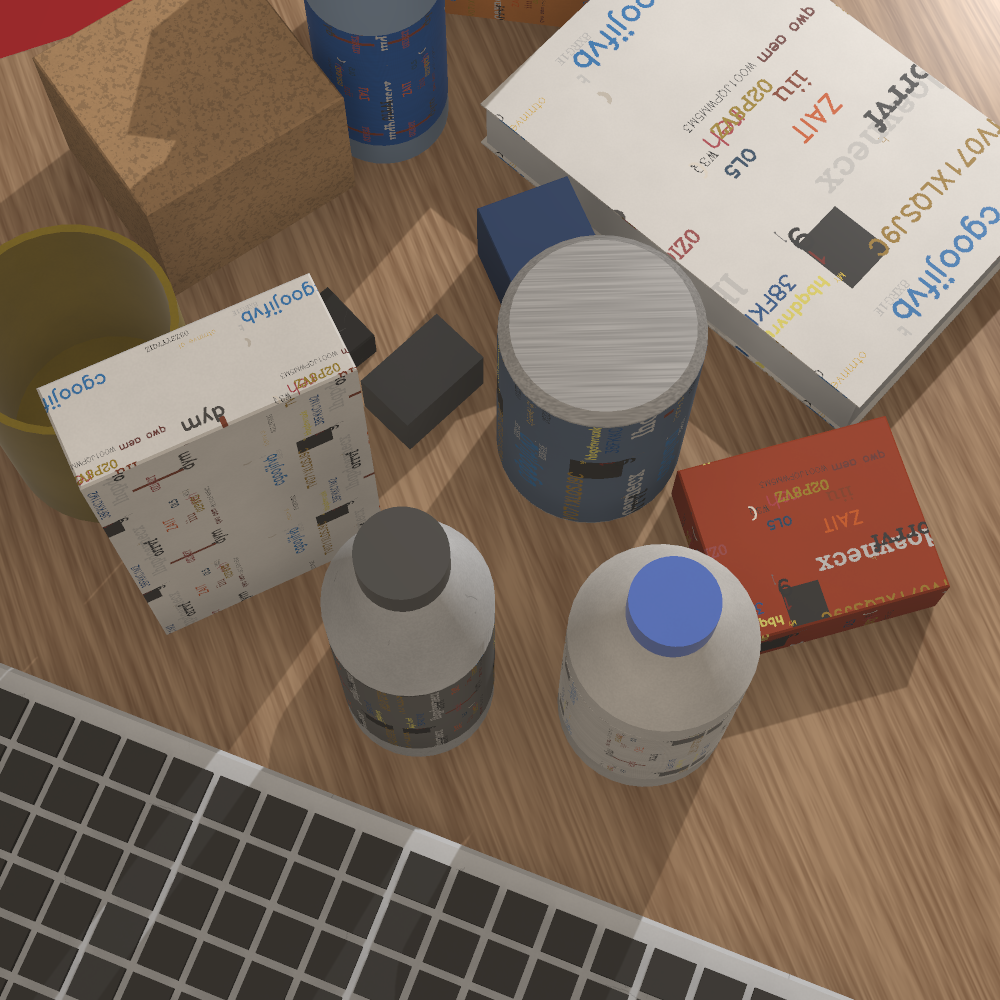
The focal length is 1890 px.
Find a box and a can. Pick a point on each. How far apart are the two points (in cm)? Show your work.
Box: at (222, 451), depth ≈ 60.2 cm
Can: at (596, 376), depth ≈ 65.3 cm
Difference across the image ≈ 12.5 cm
Depth difference = 65.3 - 60.2 = 5.1 cm
Straight-line distance = √(difference across the image² + depth difference²) = √(12.5² + 5.1²) = 13.5 cm
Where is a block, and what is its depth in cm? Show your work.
Pixel: (423, 381)
Edges: (380, 419), (466, 342)
Apparent span = √((466 - 380)² + (419 - 342)²) = 115 px
True span ≈ 4.6 cm
Distance from the camera = focal length · true span / apparent span = 1890 · 4.6 / 115 = 75.6 cm
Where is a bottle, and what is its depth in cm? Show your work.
Pixel: (655, 663)
Edges: (568, 622), (737, 707)
Apparent span = √((737 - 568)² + (707 - 622)²) = 189 px
True span ≈ 6.3 cm
Distance from the camera = focal length · true span / apparent span = 1890 · 6.3 / 189 = 63.0 cm
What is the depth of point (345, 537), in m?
0.73
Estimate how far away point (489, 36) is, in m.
0.83
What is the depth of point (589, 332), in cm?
65.8
